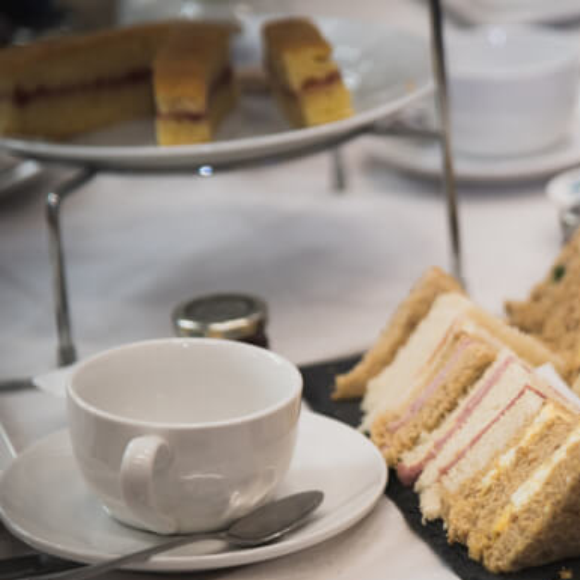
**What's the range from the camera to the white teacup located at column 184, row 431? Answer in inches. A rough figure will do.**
25 in

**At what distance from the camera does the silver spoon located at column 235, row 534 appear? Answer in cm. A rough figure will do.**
66 cm

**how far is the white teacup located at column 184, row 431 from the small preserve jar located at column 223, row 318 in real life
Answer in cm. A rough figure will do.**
15 cm

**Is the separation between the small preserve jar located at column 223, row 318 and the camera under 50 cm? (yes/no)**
no

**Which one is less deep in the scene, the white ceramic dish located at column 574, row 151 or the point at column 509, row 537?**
the point at column 509, row 537

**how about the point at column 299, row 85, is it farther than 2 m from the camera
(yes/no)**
no

